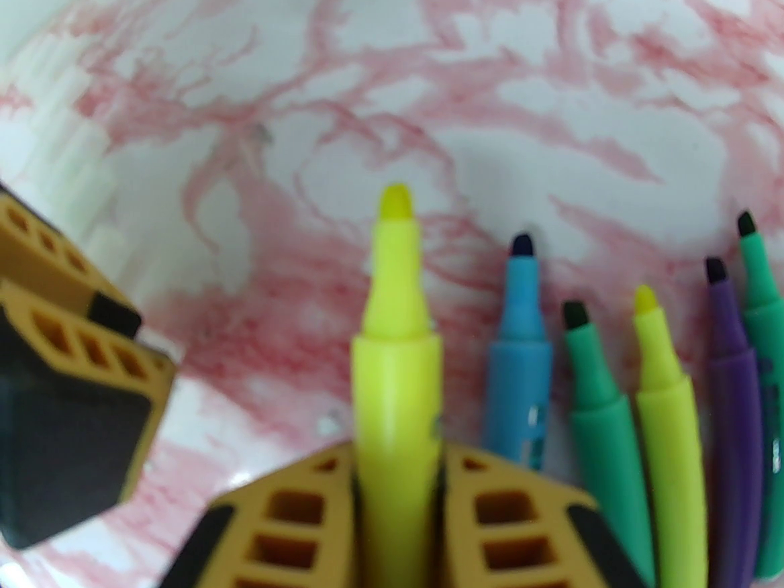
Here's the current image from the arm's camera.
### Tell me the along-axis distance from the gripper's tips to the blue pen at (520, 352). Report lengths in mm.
around 16 mm

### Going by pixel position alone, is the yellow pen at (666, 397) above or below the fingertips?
above

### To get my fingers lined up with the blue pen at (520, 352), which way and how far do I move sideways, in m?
0.024 m to the right

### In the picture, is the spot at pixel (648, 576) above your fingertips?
no

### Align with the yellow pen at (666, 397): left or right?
right

